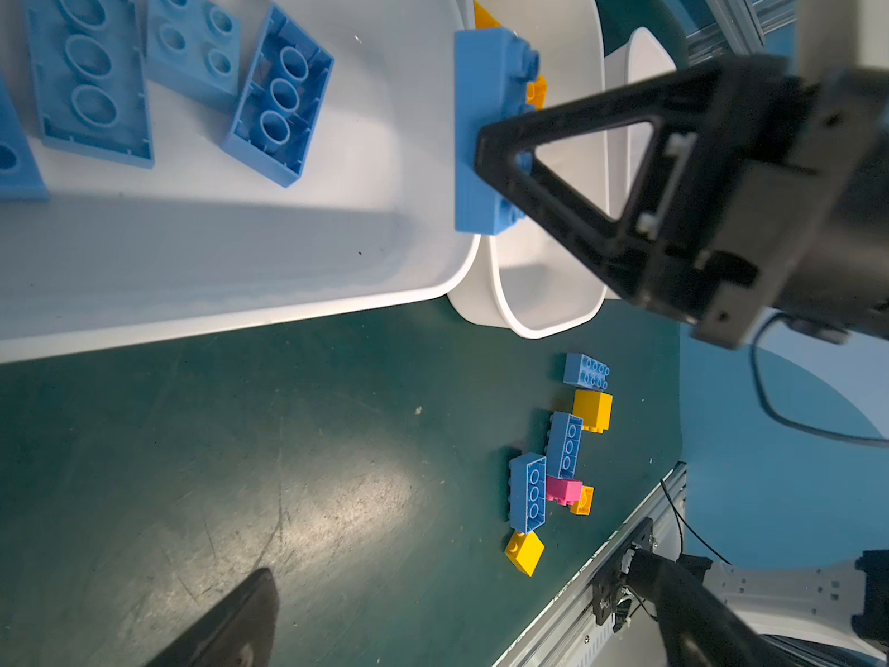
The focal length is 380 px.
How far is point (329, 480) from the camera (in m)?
0.235
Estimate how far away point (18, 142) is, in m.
0.128
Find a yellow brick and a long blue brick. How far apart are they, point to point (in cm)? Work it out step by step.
Yellow brick: pixel (526, 547), depth ~ 36.7 cm
Long blue brick: pixel (530, 465), depth ~ 35.3 cm
Offset across the image ~ 7.7 cm
Depth offset = 36.7 - 35.3 = 1.4 cm
Distance = sqrt(offset across the image**2 + depth offset**2) = sqrt(7.7**2 + 1.4**2) = 7.8 cm
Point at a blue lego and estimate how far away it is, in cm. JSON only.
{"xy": [90, 93], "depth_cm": 14.1}
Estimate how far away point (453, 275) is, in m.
0.206
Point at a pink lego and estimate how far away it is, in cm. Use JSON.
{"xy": [563, 491], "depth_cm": 39.0}
